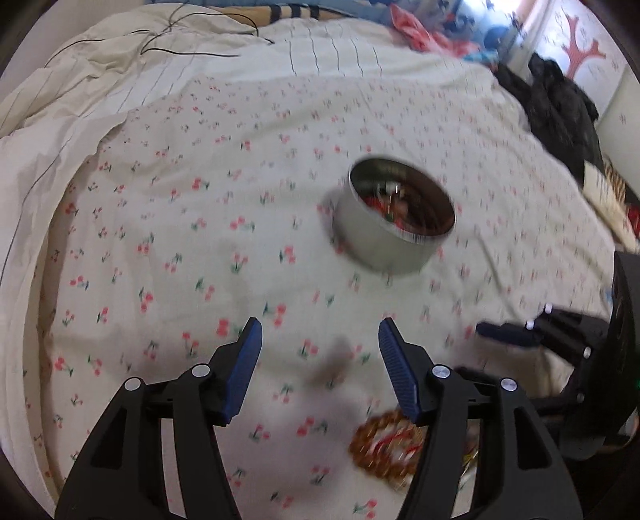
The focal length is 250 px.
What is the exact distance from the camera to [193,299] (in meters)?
0.147

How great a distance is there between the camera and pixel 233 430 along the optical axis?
0.390 ft

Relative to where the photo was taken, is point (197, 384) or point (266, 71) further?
point (266, 71)

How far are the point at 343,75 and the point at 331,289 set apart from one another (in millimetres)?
477

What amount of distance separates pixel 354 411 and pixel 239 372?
0.301 ft

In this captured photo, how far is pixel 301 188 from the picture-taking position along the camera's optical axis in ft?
0.694

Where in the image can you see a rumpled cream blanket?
(80, 92)

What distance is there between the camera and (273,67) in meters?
0.370

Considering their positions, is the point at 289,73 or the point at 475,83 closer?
the point at 289,73

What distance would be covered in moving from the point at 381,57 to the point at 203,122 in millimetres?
495

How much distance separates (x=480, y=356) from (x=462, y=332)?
30 millimetres

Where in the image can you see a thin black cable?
[175, 53]

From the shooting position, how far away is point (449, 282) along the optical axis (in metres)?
0.192

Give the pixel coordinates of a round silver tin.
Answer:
(394,216)

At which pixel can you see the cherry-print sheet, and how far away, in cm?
[200, 224], 16.2 cm

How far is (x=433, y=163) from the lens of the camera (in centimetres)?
27.3

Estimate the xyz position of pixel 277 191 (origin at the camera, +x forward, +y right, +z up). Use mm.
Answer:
(201, -35, 59)

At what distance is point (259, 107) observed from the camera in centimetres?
27.1

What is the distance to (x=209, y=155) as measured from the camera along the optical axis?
226 millimetres

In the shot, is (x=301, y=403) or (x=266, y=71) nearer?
(x=301, y=403)

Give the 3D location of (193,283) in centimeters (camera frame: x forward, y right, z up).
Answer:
(14.9, -8.3, -1.5)
